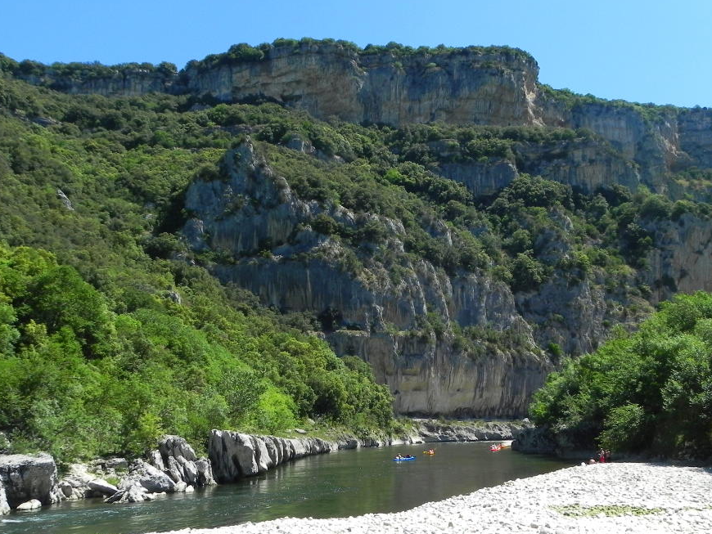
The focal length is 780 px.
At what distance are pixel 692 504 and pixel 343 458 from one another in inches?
1564

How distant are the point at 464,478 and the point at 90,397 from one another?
21.4 m

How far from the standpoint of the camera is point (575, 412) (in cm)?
6268

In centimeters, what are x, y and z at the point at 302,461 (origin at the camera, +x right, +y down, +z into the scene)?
(-416, 1511, 6025)

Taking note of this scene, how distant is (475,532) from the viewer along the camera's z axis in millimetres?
22091

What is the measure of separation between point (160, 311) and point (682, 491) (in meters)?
51.2

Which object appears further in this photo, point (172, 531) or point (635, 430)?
point (635, 430)

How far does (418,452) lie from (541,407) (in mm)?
12735

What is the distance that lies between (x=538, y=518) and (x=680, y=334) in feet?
117

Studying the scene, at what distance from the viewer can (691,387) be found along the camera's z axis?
1738 inches

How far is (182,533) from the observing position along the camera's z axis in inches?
950

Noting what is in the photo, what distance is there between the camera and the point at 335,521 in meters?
26.5

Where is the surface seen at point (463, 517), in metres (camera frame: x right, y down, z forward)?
(3.49, 8.12, 25.17)

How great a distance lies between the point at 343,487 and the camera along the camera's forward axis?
4036 cm

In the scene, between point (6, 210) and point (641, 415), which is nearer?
point (641, 415)

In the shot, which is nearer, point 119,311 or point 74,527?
point 74,527

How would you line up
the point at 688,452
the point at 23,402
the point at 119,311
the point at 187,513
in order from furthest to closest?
the point at 119,311 > the point at 688,452 > the point at 23,402 > the point at 187,513

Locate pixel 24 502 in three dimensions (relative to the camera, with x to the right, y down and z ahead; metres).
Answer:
(-13.36, 9.51, 31.36)

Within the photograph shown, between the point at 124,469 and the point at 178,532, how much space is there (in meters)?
15.0

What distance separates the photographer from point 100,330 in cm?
5359

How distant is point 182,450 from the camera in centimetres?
4101

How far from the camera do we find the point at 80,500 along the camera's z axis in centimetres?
3408

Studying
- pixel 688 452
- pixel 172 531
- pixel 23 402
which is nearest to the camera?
pixel 172 531
